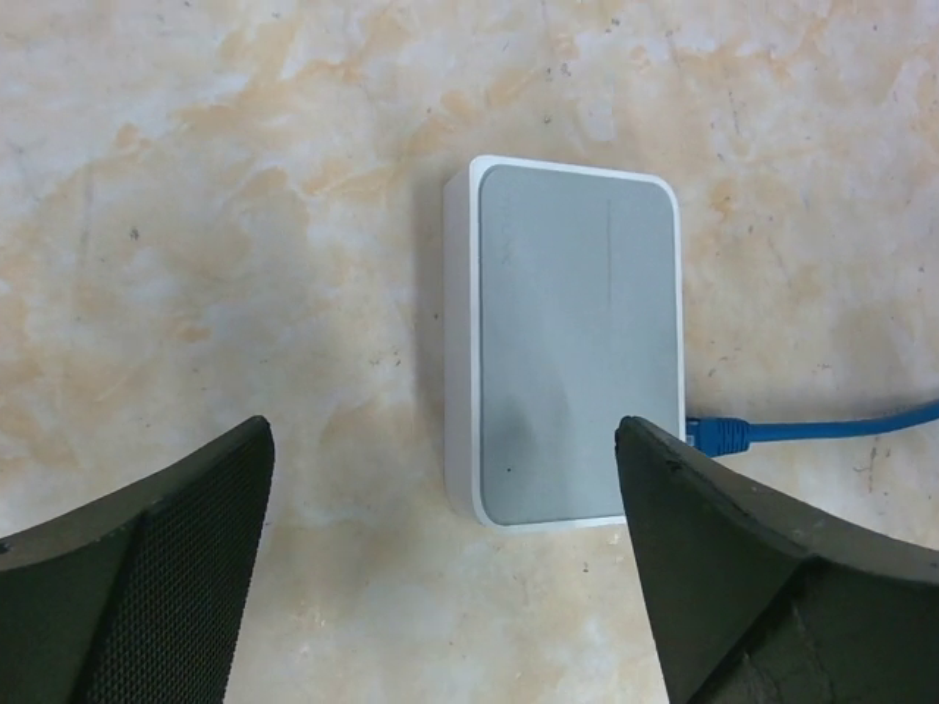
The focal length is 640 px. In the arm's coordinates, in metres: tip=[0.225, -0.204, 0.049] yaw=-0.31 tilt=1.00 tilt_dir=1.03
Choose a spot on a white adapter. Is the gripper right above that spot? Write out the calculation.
White adapter: pixel (562, 235)
Going straight down, the gripper lands at: (403, 430)
Gap right in the picture ≈ 0.040 m
Gap up in the picture ≈ 0.056 m
Picture right, in the arm's axes = (cos(yaw), sin(yaw)) = (cos(-0.31), sin(-0.31)) = (0.952, -0.305)
Picture up, in the arm's axes = (-sin(yaw), cos(yaw)) = (0.305, 0.952)
Move = gap right * picture right + gap up * picture up = 0.040 * (0.952, -0.305) + 0.056 * (0.305, 0.952) = (0.055, 0.041) m
Target = tip + move = (0.225, -0.204) + (0.055, 0.041) = (0.280, -0.163) m
Length of the move = sqrt(0.055^2 + 0.041^2) = 0.069 m
Lined up (within 0.02 m)? 0.069 >= 0.02, so no
